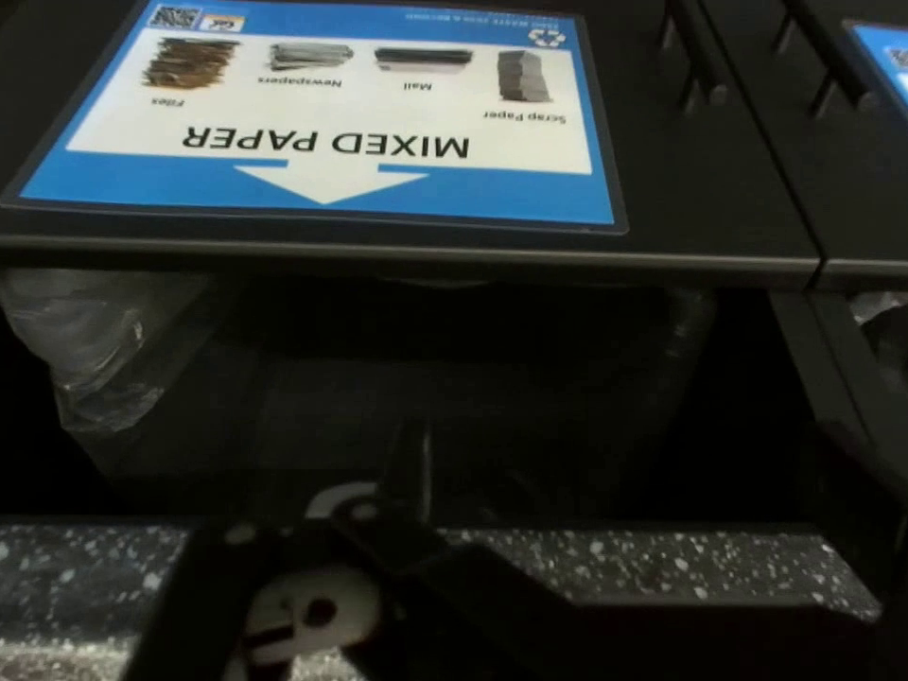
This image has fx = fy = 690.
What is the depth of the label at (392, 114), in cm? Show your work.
Actual size ~ 28.4 cm
Endpoints: (80, 101), (602, 123)
Apparent size = sqrt((602 - 80)**2 + (123 - 101)**2) = 522 px
Distance = focal length * actual size / apparent size = 690 * 28.4 / 522 = 37.5 cm
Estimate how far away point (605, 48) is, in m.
0.449
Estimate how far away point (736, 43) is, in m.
0.464
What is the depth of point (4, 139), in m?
0.348
